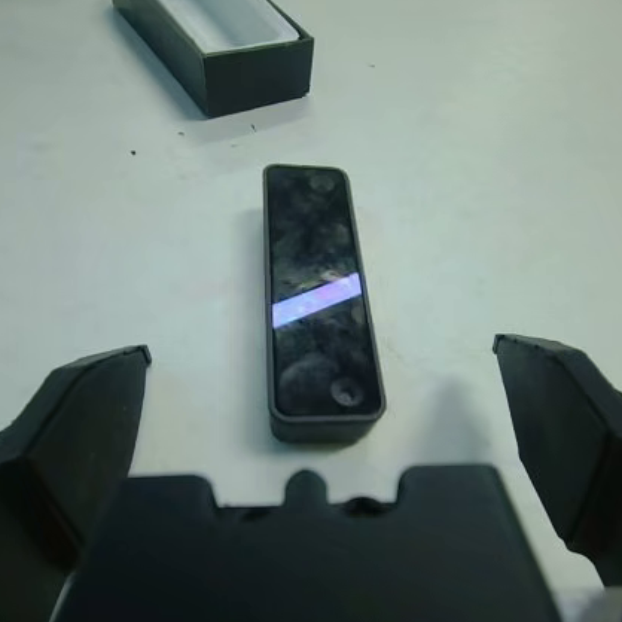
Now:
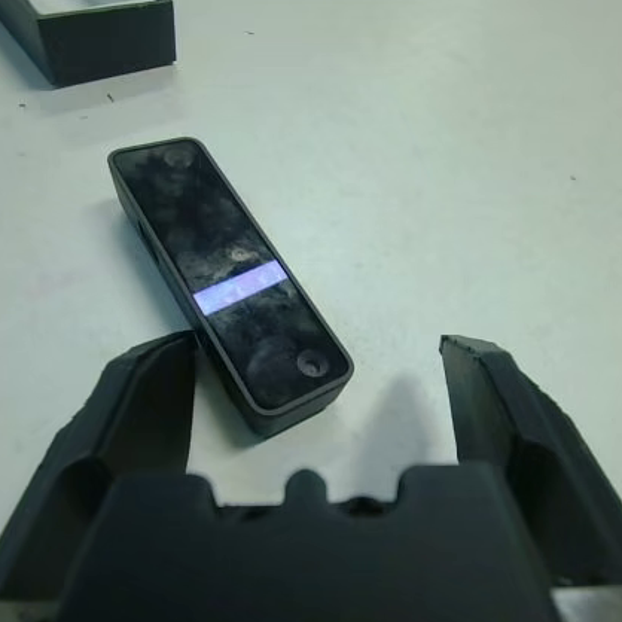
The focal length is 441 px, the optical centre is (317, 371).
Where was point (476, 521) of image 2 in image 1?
on the gripper
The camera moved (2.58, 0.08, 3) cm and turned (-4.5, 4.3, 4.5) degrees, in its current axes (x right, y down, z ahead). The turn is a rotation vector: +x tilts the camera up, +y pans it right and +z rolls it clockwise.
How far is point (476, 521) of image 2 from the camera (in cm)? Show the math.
Match in image 1: it moves with the camera, so can't triangulate
Estimated depth ≈ 5.5 cm
